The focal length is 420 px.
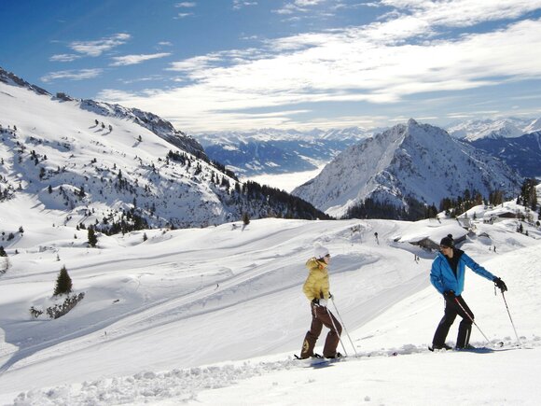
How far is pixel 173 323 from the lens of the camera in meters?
26.9

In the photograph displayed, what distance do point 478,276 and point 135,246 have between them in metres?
39.8

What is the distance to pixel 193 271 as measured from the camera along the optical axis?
1422 inches

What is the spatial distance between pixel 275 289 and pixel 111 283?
40.7 ft

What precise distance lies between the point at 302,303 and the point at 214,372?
60.5 feet

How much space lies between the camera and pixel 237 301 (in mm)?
29984

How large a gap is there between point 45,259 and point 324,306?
4276 cm

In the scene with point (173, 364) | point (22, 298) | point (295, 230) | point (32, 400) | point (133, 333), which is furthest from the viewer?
point (295, 230)

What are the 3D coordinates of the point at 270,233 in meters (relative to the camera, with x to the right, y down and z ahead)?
(0.07, 3.65, 49.53)

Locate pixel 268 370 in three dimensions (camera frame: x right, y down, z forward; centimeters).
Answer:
(-5, 396, 998)

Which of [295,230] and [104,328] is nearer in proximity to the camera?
[104,328]

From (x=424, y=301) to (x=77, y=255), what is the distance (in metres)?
39.5

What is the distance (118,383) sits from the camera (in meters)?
9.22

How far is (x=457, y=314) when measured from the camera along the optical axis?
363 inches

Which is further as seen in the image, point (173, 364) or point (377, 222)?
point (377, 222)

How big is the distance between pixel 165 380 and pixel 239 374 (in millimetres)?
1634

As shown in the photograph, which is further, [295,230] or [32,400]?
[295,230]

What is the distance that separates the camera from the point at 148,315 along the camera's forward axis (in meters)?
27.9

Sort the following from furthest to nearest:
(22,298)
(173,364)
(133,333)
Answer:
(22,298)
(133,333)
(173,364)

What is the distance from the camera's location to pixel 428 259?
41.4 meters

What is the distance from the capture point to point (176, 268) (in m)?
38.0

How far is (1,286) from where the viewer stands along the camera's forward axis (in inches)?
1392

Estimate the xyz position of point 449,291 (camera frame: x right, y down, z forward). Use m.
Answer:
(3.95, 1.96, 9.24)
